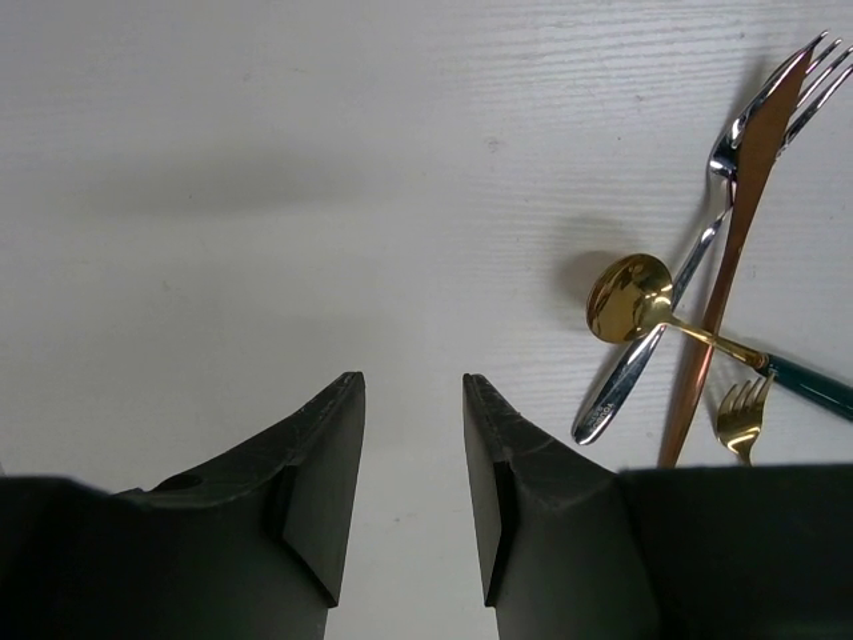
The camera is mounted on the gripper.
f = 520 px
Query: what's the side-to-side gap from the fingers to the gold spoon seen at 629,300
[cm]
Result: 8.5 cm to the right.
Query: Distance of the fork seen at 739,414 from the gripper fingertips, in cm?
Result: 19.3 cm, roughly.
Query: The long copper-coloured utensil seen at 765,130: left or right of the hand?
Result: The answer is right.
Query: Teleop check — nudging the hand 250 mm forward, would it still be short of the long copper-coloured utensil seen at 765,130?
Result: no
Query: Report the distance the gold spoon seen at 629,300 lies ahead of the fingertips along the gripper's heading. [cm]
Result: Approximately 5.6 cm.
